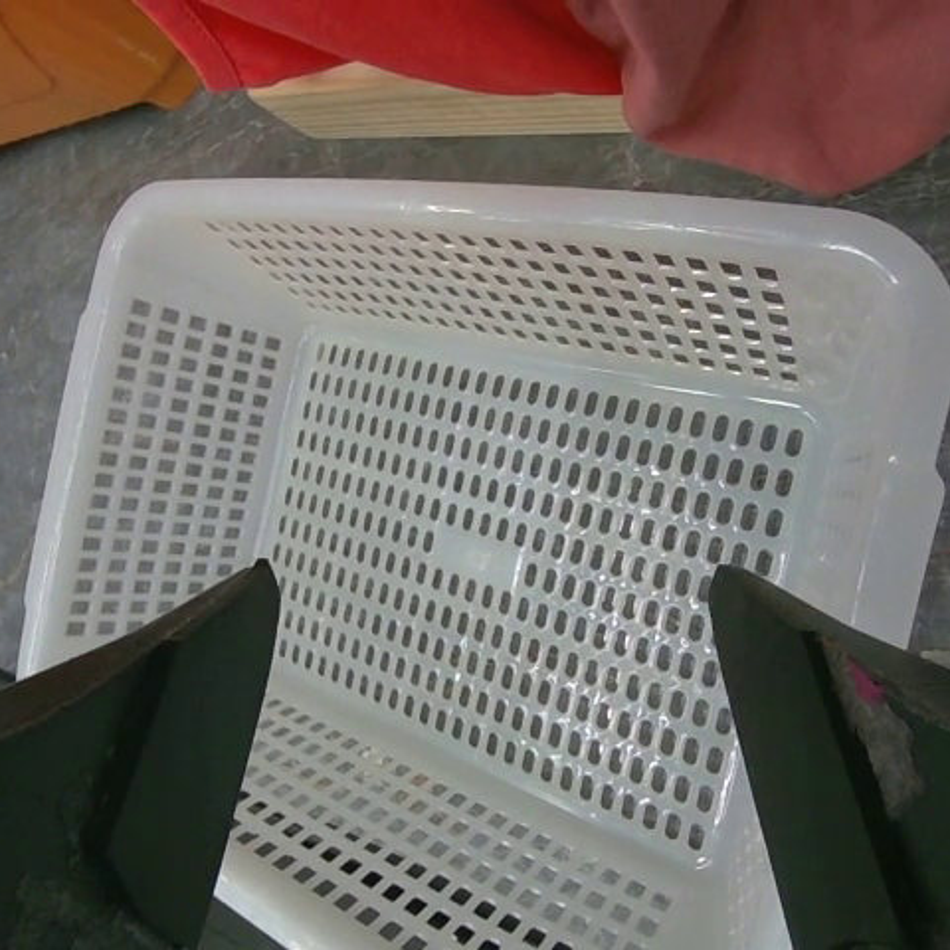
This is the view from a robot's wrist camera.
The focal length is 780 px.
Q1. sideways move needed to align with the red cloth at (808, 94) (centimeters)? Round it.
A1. right 10 cm

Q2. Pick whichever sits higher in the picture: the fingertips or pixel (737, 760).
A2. the fingertips

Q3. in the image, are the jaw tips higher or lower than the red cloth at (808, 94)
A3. lower

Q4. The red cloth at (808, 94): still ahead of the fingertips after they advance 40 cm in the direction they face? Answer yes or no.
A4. no

